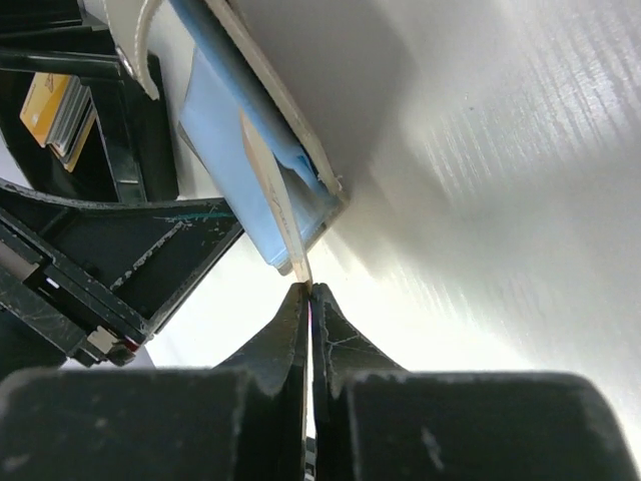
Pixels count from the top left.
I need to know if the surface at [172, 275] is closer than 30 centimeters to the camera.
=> Yes.
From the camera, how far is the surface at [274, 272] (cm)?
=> It's 24.2 centimeters away.
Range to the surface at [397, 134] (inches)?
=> Depth: 5.4 inches.
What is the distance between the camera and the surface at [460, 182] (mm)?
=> Around 126 millimeters.
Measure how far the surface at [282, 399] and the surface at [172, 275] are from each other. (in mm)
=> Around 167 millimeters.
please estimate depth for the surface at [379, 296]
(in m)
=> About 0.176 meters.
